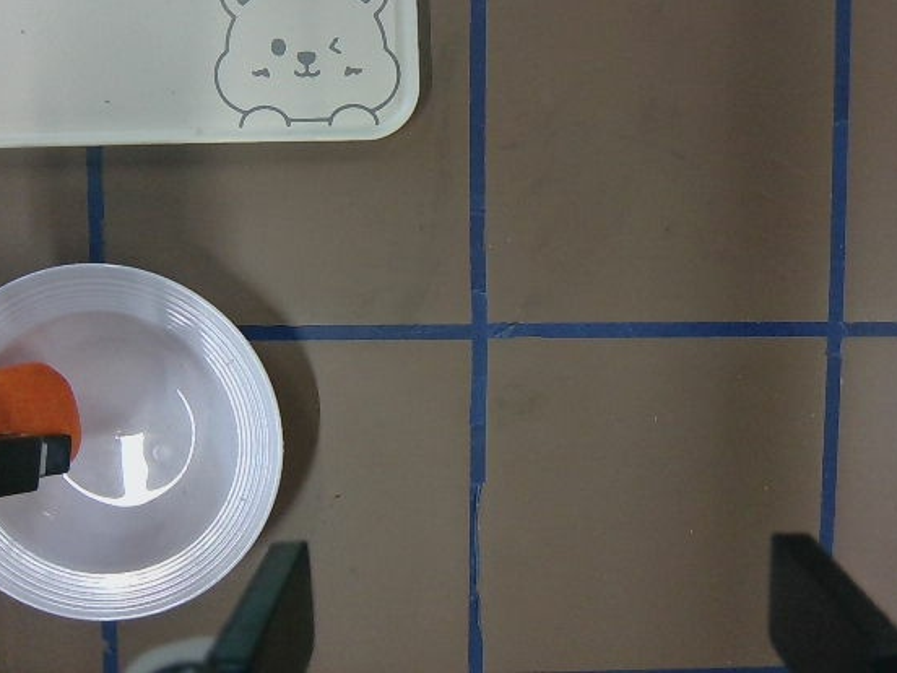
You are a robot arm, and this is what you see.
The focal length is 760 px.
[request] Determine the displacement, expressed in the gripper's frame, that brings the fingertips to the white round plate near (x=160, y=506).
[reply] left 22.0 centimeters, down 12.3 centimeters and forward 31.6 centimeters
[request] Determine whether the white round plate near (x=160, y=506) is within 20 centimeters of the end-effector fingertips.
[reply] no
